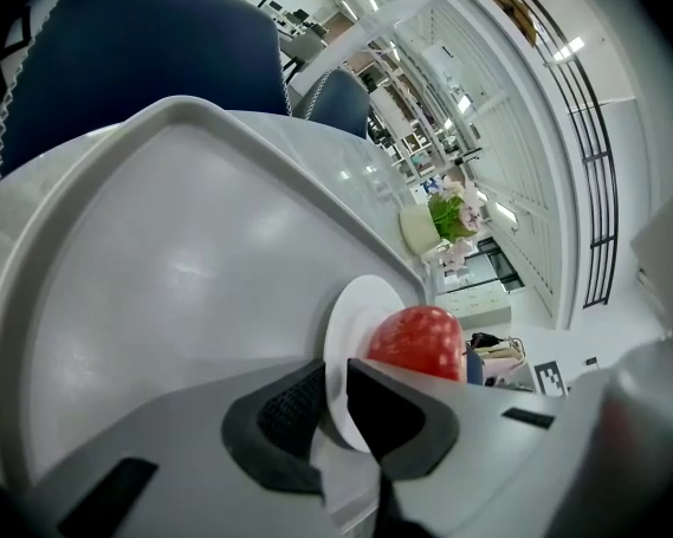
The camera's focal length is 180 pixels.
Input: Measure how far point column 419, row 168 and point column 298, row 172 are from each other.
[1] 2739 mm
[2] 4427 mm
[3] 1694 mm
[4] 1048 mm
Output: [1] 2739 mm
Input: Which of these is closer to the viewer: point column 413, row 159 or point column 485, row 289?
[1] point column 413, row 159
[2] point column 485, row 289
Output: [1] point column 413, row 159
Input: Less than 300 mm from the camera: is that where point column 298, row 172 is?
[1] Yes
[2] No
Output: [1] Yes
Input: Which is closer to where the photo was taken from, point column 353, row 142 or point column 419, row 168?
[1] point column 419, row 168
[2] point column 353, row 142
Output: [2] point column 353, row 142
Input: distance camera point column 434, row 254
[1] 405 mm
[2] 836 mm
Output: [1] 405 mm
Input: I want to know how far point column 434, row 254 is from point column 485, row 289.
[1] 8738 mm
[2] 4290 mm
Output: [2] 4290 mm
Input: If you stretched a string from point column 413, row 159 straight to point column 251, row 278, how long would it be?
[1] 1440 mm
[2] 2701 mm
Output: [2] 2701 mm
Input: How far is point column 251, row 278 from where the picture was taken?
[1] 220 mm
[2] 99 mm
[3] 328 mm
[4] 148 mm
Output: [2] 99 mm
